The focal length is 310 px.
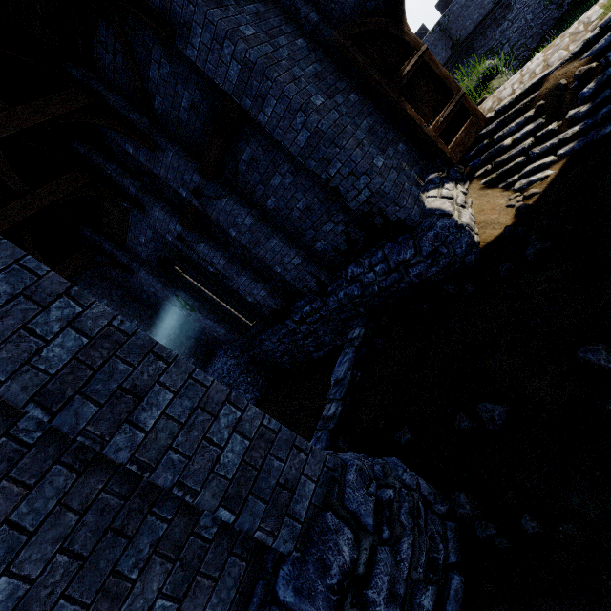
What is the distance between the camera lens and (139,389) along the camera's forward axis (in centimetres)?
232

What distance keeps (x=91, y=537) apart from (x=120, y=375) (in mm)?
1089

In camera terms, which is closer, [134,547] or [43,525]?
[43,525]

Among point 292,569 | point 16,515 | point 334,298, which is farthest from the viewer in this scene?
point 334,298

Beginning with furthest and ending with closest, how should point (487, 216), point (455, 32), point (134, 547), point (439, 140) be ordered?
point (455, 32), point (439, 140), point (487, 216), point (134, 547)

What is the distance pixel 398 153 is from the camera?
680cm

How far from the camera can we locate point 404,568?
2.54 meters

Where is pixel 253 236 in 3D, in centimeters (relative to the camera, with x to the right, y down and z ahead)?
(-130, -173, 764)

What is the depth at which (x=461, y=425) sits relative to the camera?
3561 millimetres

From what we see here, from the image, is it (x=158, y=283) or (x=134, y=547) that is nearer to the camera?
(x=134, y=547)

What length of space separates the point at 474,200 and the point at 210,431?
6585mm

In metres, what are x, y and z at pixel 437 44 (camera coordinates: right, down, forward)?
(11.03, -21.78, 25.48)

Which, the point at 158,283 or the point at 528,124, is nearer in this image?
the point at 528,124

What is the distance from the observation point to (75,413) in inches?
81.8

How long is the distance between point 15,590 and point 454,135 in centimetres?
873

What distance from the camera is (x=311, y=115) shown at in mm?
5047

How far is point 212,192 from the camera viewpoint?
281 inches

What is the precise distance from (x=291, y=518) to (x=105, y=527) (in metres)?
1.37

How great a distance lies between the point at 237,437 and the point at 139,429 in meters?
0.75

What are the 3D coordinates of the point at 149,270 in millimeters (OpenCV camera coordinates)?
(-5848, -1305, 11445)

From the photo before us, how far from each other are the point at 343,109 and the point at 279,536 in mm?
7017

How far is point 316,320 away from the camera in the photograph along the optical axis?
8.70m

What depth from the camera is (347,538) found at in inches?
99.2
